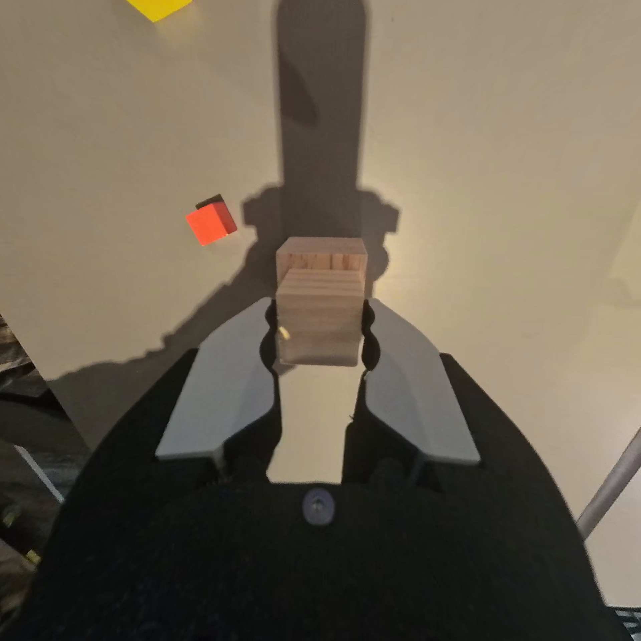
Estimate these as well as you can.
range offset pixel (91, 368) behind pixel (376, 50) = 12 centimetres
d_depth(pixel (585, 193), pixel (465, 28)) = 3 centimetres
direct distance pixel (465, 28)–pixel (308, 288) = 16 centimetres
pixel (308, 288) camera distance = 12 centimetres
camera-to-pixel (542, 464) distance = 6 centimetres
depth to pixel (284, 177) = 18 centimetres
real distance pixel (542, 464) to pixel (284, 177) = 19 centimetres
